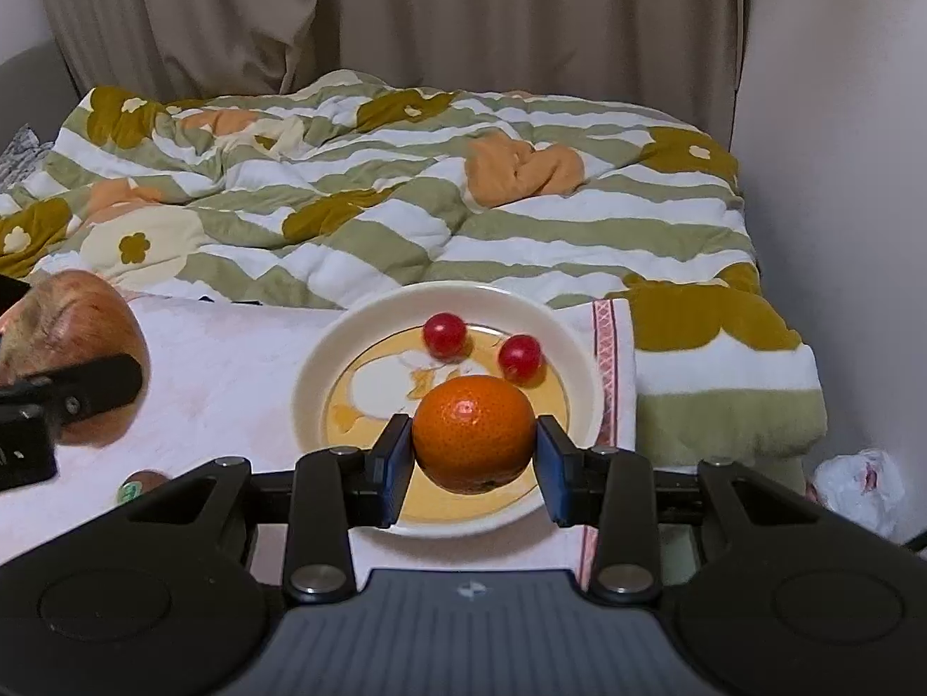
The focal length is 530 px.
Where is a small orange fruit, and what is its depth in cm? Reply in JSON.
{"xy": [476, 423], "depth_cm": 12.7}
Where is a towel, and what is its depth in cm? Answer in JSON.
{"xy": [222, 363], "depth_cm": 38.8}
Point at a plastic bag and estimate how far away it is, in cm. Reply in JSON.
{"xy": [862, 487], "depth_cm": 51.3}
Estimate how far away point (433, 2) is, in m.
1.231
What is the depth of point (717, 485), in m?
0.081
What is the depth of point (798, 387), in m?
0.445
